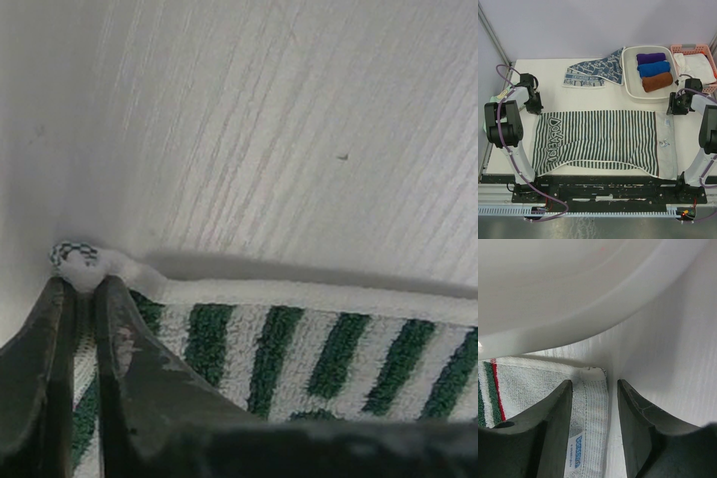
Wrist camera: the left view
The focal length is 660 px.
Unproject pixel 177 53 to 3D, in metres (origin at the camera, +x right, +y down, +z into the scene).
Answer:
(-0.011, -0.034, 0.120)

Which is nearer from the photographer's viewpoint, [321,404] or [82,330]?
[82,330]

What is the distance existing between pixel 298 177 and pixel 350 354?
51mm

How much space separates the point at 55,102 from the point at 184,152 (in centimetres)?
2.8

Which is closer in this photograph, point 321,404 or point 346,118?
point 346,118

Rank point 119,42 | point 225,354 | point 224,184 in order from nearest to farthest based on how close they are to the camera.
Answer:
point 119,42 < point 224,184 < point 225,354

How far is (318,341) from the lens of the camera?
0.164 metres

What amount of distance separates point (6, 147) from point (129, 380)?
0.061m

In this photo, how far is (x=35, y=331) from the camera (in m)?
0.100

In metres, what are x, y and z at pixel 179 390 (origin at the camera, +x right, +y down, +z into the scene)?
(-0.008, 0.019, 0.083)

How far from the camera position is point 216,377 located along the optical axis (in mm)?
163

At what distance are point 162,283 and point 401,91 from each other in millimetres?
63

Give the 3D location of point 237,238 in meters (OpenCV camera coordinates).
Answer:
(-0.001, 0.000, 0.146)

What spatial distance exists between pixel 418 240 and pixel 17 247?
8.8 cm

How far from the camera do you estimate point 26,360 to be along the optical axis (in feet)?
0.292

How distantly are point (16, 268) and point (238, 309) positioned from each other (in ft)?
0.169

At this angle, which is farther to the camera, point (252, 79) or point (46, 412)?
point (252, 79)

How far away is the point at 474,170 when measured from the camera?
0.486ft

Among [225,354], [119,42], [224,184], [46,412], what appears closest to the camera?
[46,412]

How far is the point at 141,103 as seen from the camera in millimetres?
124

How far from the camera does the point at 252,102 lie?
0.129 meters

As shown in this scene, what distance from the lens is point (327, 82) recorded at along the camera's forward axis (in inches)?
5.12

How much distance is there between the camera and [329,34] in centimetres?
12.5
